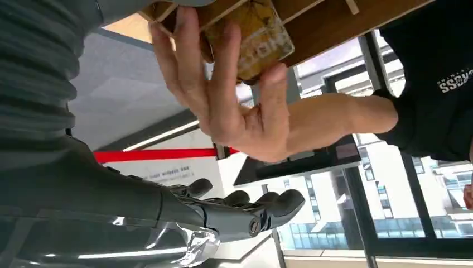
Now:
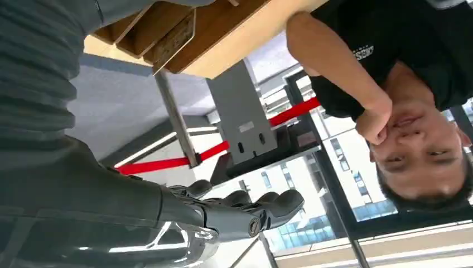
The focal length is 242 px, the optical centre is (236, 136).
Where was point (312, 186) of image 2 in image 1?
[331, 191]
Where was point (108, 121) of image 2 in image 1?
[141, 99]
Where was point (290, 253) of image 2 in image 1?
[300, 255]
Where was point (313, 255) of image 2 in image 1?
[324, 261]
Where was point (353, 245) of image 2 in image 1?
[369, 260]
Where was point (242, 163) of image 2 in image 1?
[273, 166]
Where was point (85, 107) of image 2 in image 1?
[122, 83]
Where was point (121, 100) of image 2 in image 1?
[156, 81]
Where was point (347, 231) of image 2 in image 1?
[365, 245]
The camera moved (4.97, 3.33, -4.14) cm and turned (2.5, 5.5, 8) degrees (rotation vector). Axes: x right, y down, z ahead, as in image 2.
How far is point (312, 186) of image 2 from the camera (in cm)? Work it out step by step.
In image 1: (331, 191)
Lens distortion: small
Without the rotation = (331, 191) rotated by (-2.5, -5.5, -8) degrees = (313, 188)
Parallax in y = 188 − 186 = 2 px, too small to triangulate
Estimated depth ≈ 387.6 cm
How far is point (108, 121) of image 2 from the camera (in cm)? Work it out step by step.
In image 1: (141, 99)
Lens distortion: small
Without the rotation = (141, 99) rotated by (-2.5, -5.5, -8) degrees = (110, 124)
Parallax in y = 124 − 121 = 3 px, too small to triangulate
Estimated depth ≈ 266.4 cm
